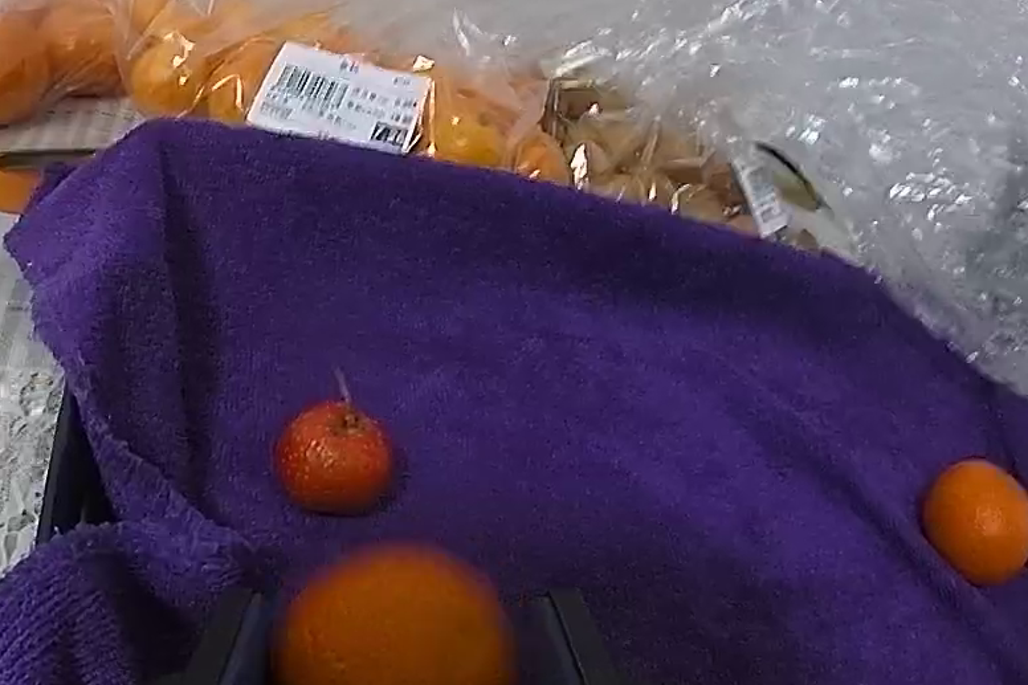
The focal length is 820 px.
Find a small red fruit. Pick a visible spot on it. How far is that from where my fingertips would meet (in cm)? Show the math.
Where the fingertips would meet: at (400, 614), depth ≈ 13.1 cm
Small red fruit: at (335, 448), depth ≈ 16.2 cm
Forward = object depth − fingertip depth = 16.2 − 13.1 = 3.1 cm
Right of the fingertips ≈ -1.3 cm
Down from the fingertips ≈ -2.6 cm
Total distance = √(forward² + right² + down²) = √(3.1² + (-1.3)² + (-2.6)²) = 4.2 cm
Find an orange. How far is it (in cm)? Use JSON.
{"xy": [395, 657], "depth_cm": 10.4}
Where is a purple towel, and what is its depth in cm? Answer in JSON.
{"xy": [674, 419], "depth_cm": 22.9}
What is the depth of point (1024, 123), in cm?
25.6
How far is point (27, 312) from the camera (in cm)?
19.5
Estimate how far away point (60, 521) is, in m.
0.119
